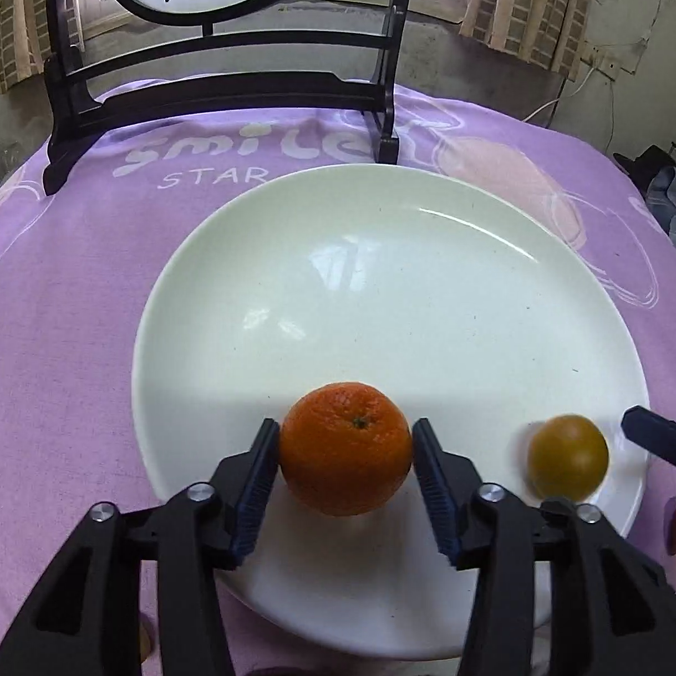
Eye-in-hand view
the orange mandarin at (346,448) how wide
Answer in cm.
Maybe 4.1 centimetres.
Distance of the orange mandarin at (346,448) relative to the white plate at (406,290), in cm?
The distance is about 11.2 centimetres.
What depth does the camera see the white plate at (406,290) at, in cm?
Around 18.3 centimetres.
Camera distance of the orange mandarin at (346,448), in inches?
Its depth is about 3.7 inches.
